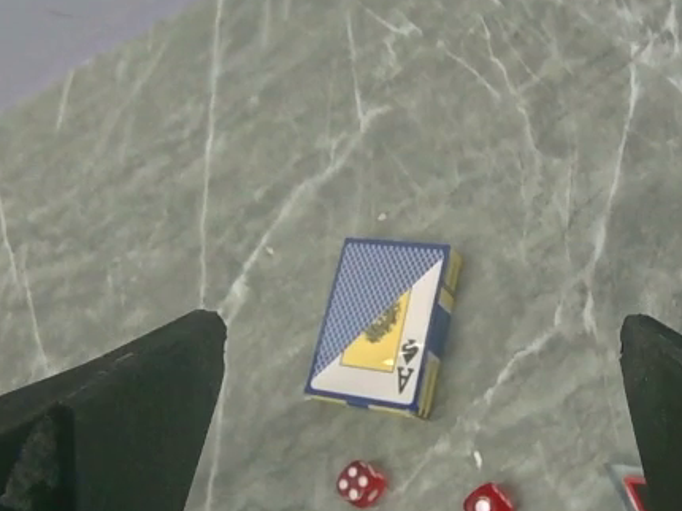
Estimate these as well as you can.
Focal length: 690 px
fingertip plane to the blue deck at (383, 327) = 11.7 cm
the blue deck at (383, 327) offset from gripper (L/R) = Left 2.7 cm
